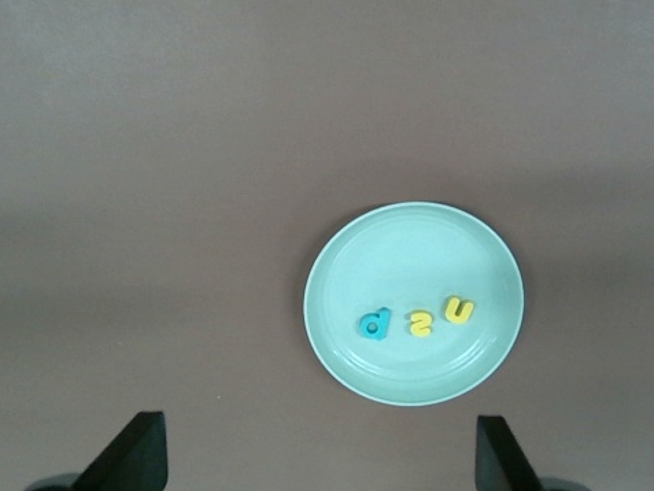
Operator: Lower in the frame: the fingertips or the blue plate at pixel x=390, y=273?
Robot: The fingertips.
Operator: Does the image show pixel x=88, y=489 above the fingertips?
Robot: No.
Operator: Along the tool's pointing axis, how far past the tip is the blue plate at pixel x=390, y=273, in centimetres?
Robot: About 32.6 centimetres.
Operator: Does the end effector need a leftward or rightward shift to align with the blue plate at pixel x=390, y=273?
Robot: Right.
